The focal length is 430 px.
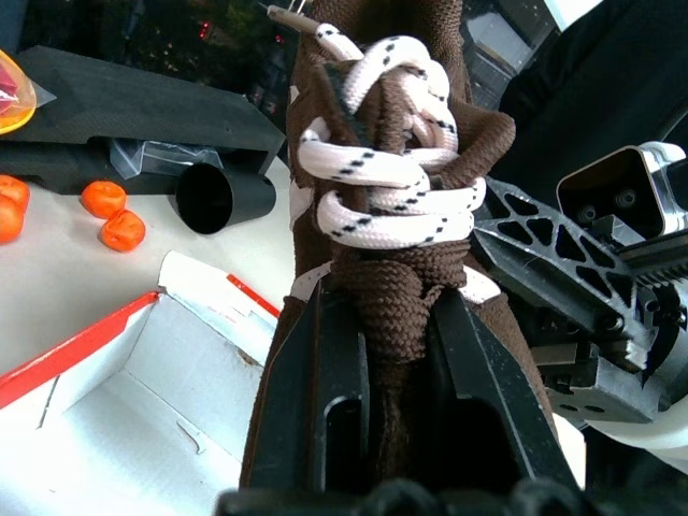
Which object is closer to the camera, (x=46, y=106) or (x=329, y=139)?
(x=329, y=139)

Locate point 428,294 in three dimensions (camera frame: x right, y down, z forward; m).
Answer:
(0.015, 0.006, 0.073)

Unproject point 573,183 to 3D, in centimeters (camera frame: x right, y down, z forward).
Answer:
(9.7, -3.2, 17.6)

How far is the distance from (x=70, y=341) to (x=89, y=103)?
0.273 meters

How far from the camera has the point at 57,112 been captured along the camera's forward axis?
368mm

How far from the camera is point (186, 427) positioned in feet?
0.987

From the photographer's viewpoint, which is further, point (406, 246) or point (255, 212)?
point (255, 212)

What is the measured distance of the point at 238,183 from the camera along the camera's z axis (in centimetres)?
48.9

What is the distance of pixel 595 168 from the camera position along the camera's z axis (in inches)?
6.66

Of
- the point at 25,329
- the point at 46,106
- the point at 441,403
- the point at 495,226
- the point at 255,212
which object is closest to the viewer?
the point at 441,403

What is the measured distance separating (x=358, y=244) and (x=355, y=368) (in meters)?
0.021

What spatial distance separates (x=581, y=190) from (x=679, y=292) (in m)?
0.059

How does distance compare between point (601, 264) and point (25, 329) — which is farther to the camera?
point (25, 329)

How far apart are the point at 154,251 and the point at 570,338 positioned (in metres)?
0.409

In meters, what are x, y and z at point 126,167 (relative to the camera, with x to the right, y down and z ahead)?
(-0.228, -0.097, 0.444)

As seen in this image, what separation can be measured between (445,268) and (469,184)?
0.017 metres

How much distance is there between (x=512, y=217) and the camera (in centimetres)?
10.2

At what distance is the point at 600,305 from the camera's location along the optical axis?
0.110m

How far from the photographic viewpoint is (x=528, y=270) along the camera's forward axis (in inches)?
4.18

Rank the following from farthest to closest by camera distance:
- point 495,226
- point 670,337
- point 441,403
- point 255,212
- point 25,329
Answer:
point 255,212, point 25,329, point 670,337, point 495,226, point 441,403

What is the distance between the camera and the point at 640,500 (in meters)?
0.049

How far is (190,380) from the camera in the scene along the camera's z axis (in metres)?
0.294
